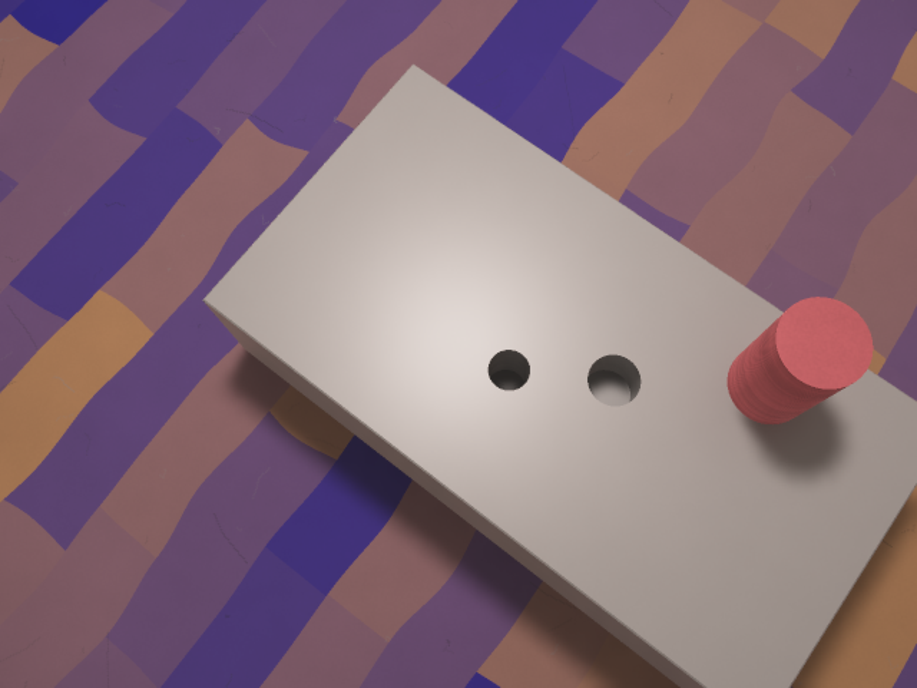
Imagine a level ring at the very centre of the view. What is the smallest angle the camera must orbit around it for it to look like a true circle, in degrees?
16°
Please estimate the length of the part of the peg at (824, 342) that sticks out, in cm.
4.2 cm
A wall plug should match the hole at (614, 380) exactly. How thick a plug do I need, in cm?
1.5 cm
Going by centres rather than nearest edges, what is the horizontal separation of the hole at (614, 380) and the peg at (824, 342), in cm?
4.3 cm
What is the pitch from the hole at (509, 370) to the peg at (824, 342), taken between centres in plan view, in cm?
7.3 cm
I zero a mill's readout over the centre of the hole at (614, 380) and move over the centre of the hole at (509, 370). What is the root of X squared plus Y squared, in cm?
3.0 cm
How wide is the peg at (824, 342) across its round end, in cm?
2.3 cm
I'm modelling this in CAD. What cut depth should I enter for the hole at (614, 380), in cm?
1.7 cm
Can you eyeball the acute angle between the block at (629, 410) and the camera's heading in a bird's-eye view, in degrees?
50°
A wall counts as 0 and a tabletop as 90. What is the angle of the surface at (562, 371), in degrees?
90°
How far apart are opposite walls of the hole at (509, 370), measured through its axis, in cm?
1.2 cm
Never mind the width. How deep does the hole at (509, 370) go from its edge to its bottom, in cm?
2.2 cm
